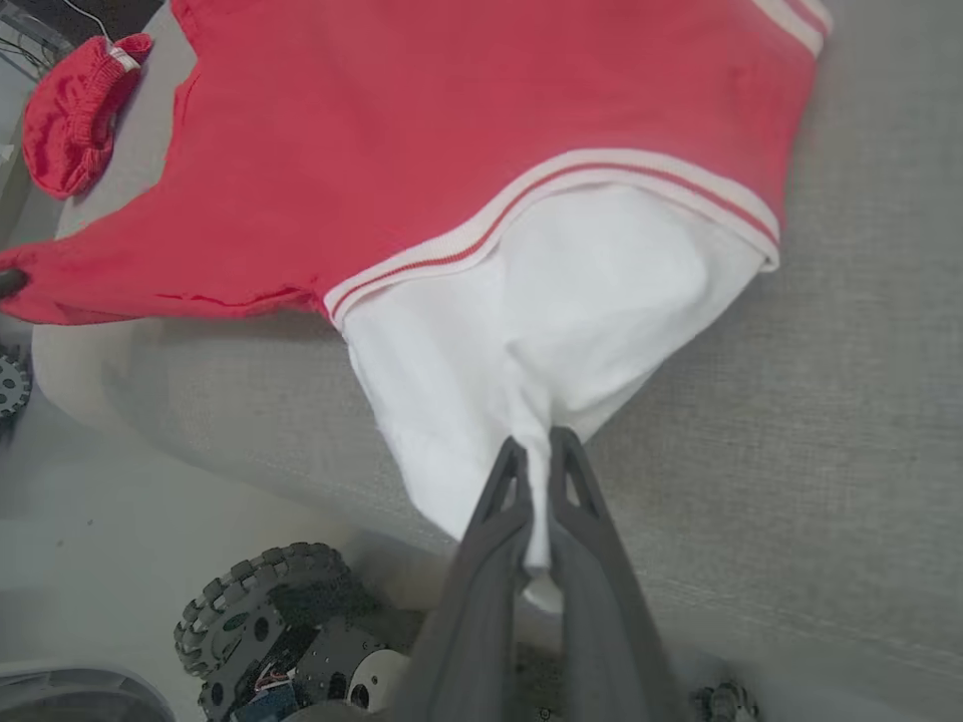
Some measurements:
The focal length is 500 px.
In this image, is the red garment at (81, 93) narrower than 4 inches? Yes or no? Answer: Yes
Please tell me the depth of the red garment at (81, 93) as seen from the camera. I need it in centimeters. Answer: Roughly 43.5 centimeters from the viewpoint.
